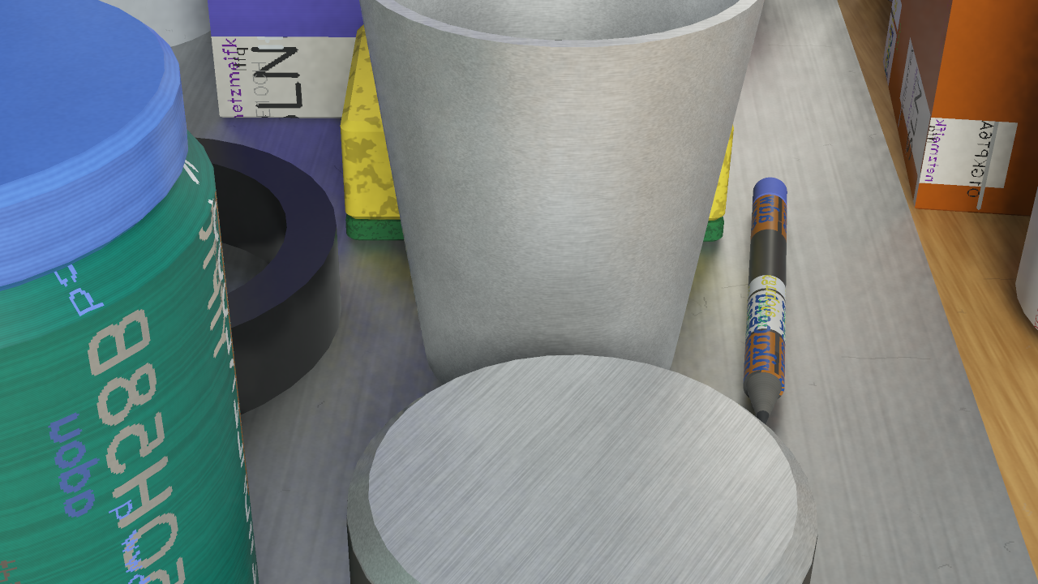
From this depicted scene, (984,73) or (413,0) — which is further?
(984,73)

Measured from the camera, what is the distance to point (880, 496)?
1.065 feet

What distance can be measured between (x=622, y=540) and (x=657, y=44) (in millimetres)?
92

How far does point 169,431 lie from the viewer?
8.79 inches

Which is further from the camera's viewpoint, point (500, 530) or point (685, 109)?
point (685, 109)

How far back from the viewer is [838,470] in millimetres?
332

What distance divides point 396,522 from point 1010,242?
0.731ft

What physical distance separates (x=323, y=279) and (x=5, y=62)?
14.2 centimetres

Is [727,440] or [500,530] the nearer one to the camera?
[500,530]

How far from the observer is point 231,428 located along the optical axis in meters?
0.245

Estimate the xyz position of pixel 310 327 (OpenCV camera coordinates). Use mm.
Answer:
(-49, 8, 354)

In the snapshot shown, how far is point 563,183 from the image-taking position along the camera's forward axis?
300 millimetres

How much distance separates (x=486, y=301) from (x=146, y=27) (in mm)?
114

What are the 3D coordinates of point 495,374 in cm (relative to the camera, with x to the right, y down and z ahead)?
(-0.5, 1.6, 30.1)

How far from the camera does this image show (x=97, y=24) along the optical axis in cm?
23.1

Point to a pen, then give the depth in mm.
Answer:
(766, 298), 371 mm

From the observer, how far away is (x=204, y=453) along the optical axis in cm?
23.4

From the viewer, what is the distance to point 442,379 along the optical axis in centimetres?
35.4
